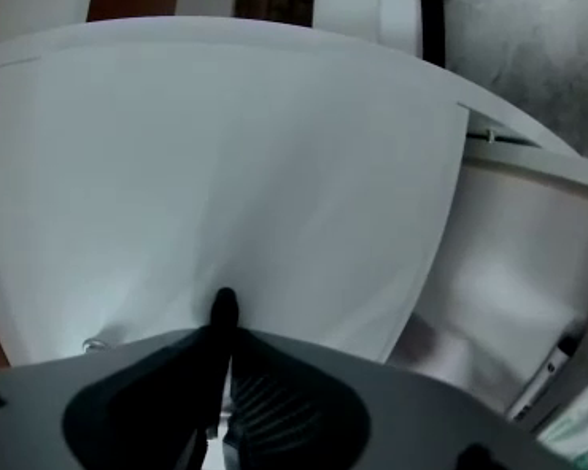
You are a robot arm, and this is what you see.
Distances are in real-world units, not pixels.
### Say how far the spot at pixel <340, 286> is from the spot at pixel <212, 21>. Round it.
I get 12 centimeters.

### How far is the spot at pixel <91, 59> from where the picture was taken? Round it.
5 centimeters or so.

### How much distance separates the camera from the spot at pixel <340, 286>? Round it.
Its depth is about 11 centimeters.

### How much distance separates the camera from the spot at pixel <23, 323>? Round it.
It's roughly 8 centimeters from the lens.

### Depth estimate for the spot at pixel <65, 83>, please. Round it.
The spot at pixel <65, 83> sits about 5 centimeters away.

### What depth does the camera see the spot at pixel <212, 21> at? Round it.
I'd estimate 6 centimeters.

